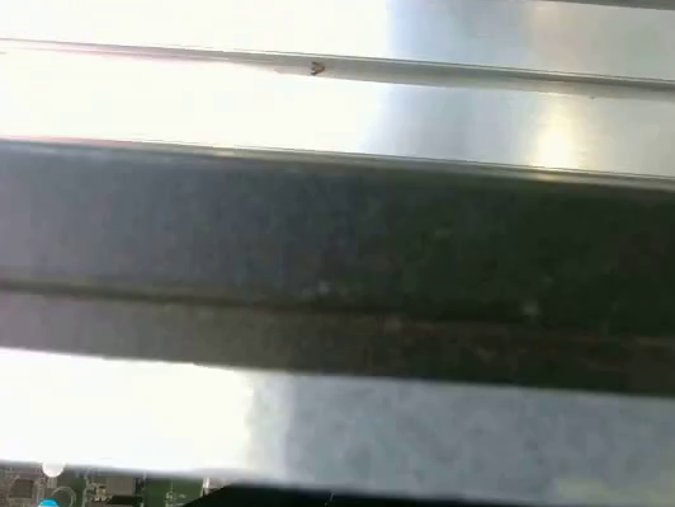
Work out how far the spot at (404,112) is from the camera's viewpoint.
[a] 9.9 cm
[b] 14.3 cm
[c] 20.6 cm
c
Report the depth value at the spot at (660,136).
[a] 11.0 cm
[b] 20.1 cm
b
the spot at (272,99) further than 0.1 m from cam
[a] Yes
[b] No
a
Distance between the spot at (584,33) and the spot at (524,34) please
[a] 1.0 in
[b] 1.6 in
a
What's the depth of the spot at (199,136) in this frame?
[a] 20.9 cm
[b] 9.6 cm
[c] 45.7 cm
a
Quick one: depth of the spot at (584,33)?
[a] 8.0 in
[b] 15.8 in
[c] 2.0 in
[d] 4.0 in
a
